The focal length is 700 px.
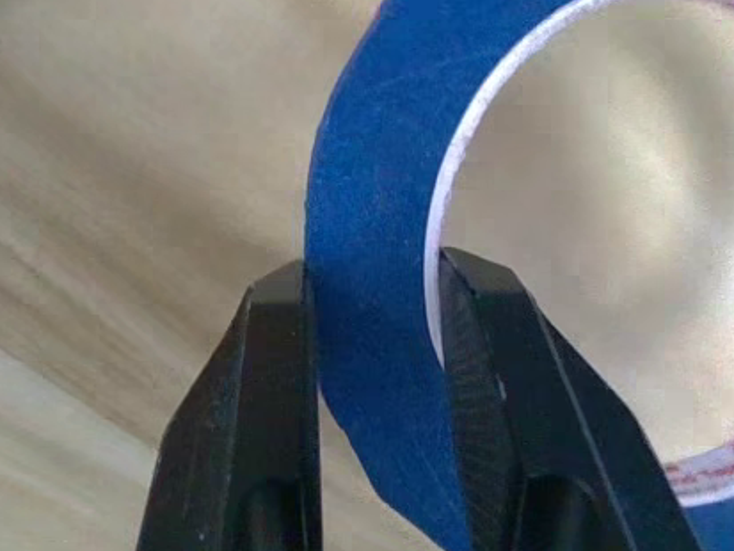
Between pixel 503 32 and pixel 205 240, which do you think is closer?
pixel 503 32

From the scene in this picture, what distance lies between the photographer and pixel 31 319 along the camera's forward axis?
0.134 metres

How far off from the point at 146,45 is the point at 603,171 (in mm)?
112

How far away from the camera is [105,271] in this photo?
0.457 feet

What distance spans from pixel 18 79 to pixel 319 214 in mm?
73

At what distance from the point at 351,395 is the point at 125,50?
8.6cm

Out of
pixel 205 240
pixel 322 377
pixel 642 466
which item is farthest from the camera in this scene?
pixel 205 240

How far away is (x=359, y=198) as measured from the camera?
0.099 m

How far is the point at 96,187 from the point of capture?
13.7 centimetres

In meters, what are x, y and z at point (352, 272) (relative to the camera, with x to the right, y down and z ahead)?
(-0.002, 0.000, 0.098)

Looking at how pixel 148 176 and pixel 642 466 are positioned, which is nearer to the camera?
pixel 642 466

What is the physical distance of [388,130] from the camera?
0.099m

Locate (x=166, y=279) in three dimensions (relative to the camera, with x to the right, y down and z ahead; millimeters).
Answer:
(-42, 1, 145)

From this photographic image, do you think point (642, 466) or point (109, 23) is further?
point (109, 23)

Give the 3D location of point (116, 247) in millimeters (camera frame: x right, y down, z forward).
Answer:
(-51, -6, 140)

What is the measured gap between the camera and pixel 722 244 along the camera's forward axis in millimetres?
194

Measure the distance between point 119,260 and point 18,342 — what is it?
0.98 inches

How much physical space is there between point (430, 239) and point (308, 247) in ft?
0.057

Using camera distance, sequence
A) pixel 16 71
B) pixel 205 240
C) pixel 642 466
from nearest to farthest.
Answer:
pixel 642 466 → pixel 16 71 → pixel 205 240

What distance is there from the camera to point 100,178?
13.7 cm

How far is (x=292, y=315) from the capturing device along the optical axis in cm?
8.2

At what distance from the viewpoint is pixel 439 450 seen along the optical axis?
10.3cm
